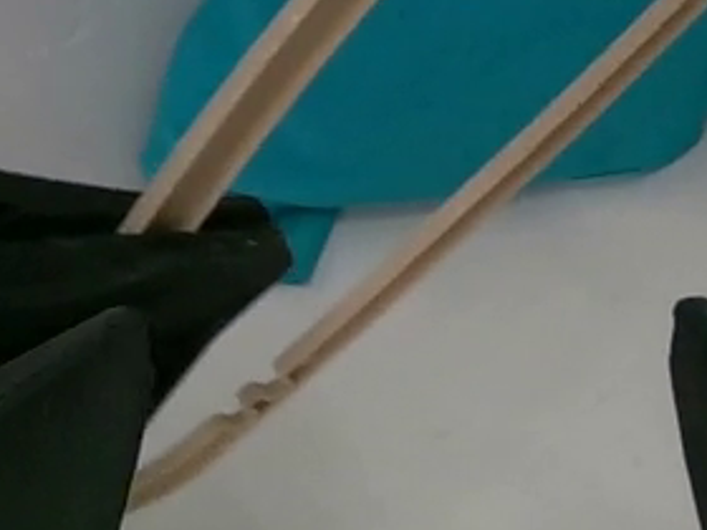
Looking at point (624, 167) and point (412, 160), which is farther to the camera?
point (412, 160)

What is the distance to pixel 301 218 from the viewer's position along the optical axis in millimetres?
569

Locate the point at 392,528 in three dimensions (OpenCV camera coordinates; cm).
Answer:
(1.9, 12.4, 48.3)

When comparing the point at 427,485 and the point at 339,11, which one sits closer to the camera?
the point at 339,11

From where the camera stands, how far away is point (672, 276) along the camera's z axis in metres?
0.428

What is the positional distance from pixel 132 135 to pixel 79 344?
55.0 centimetres

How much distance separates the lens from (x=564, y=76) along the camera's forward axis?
462mm

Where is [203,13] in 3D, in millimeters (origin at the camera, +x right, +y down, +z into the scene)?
(-94, -159, 632)

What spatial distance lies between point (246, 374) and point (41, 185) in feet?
1.154

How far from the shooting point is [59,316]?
213 mm

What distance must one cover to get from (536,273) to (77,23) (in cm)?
32.0

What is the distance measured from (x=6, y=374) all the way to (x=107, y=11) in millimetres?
531

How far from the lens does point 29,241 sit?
0.214 meters

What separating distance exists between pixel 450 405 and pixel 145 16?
32.0 centimetres

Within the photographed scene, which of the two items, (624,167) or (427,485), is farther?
(427,485)

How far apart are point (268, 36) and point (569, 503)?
0.281 m

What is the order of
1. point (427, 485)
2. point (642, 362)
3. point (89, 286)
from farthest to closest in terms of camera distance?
point (427, 485)
point (642, 362)
point (89, 286)

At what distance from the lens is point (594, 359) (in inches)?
17.33

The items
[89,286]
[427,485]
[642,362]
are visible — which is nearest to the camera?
[89,286]

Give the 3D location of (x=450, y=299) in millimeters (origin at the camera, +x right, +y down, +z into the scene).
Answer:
(49, 16, 499)

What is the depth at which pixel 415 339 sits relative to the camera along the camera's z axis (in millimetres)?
506

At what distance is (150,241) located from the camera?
23.3cm

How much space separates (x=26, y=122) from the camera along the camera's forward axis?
0.610m
